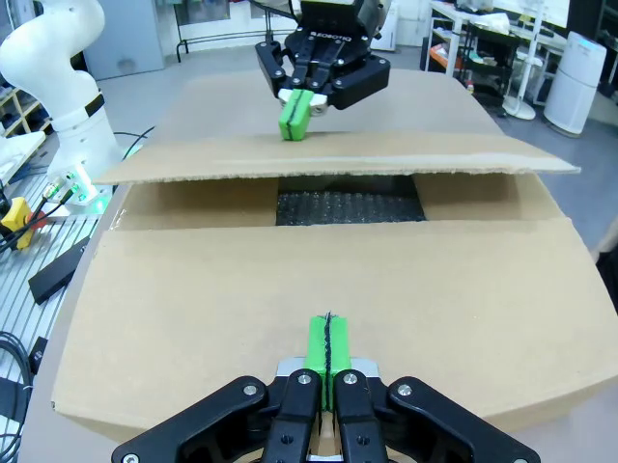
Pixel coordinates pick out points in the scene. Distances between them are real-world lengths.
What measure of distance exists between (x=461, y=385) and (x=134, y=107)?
3085mm

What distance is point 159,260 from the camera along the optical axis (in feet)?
0.634

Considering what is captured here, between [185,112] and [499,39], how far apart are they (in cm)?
242.4

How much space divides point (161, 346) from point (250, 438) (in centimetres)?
8.7

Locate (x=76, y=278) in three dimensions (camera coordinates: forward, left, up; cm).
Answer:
(32.2, 25.6, -4.2)

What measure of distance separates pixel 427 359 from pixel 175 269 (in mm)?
144

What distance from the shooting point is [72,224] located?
1.932ft

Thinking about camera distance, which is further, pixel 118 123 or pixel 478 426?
pixel 118 123

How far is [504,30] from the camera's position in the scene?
6.724 feet

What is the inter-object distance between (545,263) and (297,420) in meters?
0.189

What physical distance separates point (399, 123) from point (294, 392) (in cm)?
50.4

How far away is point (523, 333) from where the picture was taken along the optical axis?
0.159m

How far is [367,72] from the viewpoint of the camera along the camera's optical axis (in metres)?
0.267

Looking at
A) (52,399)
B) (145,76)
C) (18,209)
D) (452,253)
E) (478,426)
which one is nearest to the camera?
(478,426)

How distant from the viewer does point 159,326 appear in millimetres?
166

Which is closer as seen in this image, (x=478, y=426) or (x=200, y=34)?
(x=478, y=426)

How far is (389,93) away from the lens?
605 mm

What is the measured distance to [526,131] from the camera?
227.6 cm

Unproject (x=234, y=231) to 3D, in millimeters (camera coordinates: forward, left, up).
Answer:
(208, 46, 6)

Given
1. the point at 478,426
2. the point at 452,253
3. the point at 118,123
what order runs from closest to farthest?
the point at 478,426, the point at 452,253, the point at 118,123

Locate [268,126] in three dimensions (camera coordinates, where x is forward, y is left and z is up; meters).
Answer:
(0.519, 0.064, 0.175)

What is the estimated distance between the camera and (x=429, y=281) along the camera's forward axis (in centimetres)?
18.3

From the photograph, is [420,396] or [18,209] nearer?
[420,396]
